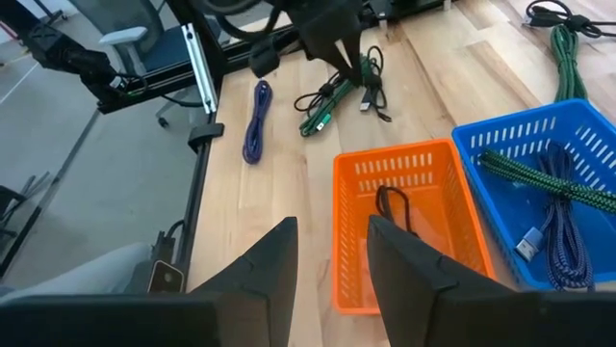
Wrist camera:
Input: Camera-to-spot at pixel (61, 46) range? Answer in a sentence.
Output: The distance between the lens and the spot at pixel (61, 46) is 54.0 cm.
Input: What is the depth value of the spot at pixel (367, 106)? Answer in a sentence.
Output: The spot at pixel (367, 106) is at a depth of 42.6 cm.
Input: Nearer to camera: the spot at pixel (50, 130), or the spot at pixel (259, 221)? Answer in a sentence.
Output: Between the spot at pixel (50, 130) and the spot at pixel (259, 221), the one more in the foreground is the spot at pixel (259, 221).
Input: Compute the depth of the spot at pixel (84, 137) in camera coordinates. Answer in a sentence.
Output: The scene depth at the spot at pixel (84, 137) is 249.2 cm.
